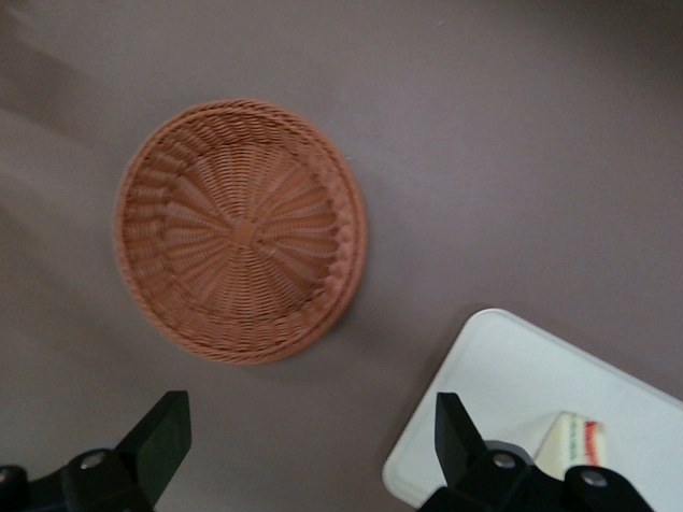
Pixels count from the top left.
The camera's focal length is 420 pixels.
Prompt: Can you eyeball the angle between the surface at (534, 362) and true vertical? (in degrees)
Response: Approximately 89 degrees

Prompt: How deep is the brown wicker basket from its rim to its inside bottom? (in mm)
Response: Approximately 46 mm

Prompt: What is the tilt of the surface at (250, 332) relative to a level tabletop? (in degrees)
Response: Approximately 52 degrees

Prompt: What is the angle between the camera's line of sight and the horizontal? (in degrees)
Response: Approximately 81 degrees

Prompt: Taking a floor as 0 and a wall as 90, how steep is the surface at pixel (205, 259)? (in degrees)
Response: Approximately 1 degree

